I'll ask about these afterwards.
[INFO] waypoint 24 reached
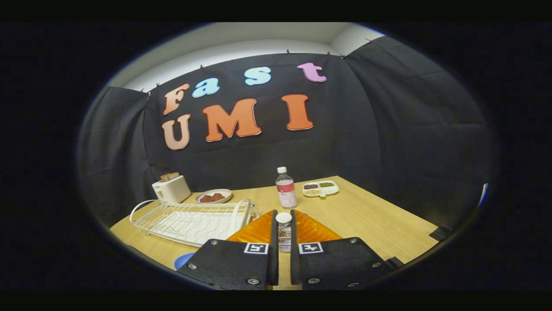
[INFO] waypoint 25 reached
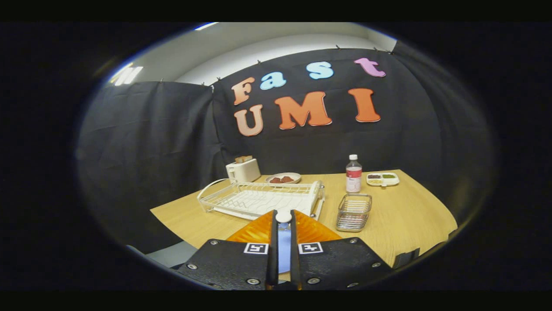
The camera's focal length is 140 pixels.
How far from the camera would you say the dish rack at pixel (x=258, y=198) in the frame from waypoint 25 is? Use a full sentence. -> The distance from the camera to the dish rack at pixel (x=258, y=198) in the frame from waypoint 25 is 23.2 inches.
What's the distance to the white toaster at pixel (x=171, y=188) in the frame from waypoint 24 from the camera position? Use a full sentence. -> The camera's distance to the white toaster at pixel (x=171, y=188) in the frame from waypoint 24 comes out to 21.6 inches.
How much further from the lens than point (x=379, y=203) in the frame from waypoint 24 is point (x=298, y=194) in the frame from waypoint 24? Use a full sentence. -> Behind point (x=379, y=203) in the frame from waypoint 24, at a greater camera distance, sits point (x=298, y=194) in the frame from waypoint 24, by 8.8 inches.
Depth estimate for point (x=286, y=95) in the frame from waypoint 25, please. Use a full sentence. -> Looking through the camera, point (x=286, y=95) in the frame from waypoint 25 is about 34.1 inches away.
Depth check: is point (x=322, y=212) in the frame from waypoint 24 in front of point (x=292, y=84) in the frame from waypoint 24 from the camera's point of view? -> Yes
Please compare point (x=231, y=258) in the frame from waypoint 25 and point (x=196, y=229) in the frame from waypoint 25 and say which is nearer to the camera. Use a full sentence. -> Between point (x=196, y=229) in the frame from waypoint 25 and point (x=231, y=258) in the frame from waypoint 25, the nearer to the camera turns out to be point (x=231, y=258) in the frame from waypoint 25.
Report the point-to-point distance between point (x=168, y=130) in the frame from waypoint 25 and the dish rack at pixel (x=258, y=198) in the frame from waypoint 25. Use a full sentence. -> Measured point to point, point (x=168, y=130) in the frame from waypoint 25 and the dish rack at pixel (x=258, y=198) in the frame from waypoint 25 are 34.2 inches apart.
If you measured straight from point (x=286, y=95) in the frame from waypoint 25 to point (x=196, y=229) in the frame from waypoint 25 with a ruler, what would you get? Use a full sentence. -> Measured in 3D, the distance from point (x=286, y=95) in the frame from waypoint 25 to point (x=196, y=229) in the frame from waypoint 25 is 37.6 inches.
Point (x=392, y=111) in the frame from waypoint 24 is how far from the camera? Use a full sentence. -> From the lens, point (x=392, y=111) in the frame from waypoint 24 is about 22.5 inches away.
